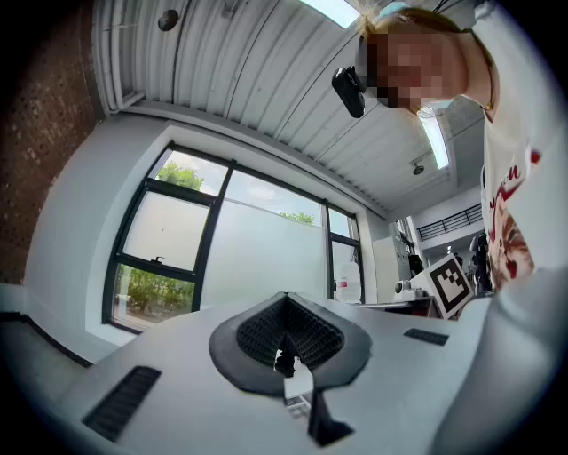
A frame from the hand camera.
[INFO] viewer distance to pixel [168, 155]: 4 feet
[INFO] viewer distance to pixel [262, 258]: 5 feet
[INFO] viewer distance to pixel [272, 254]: 5 feet
